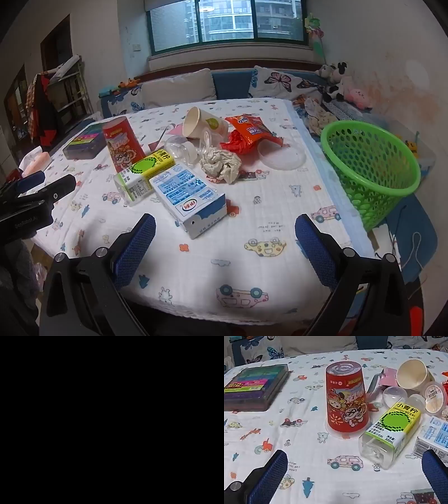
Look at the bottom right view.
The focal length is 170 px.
What would the red upside-down cup @ (346, 400) measure tip to tip, in cm? Digits only.

12.3

How far is the small lidded cup @ (434, 397) from the red upside-down cup @ (346, 400), in cm? Digits only.

18.4

Would a 4.3 cm slot accommodate the red upside-down cup @ (346, 400) widthwise?

no

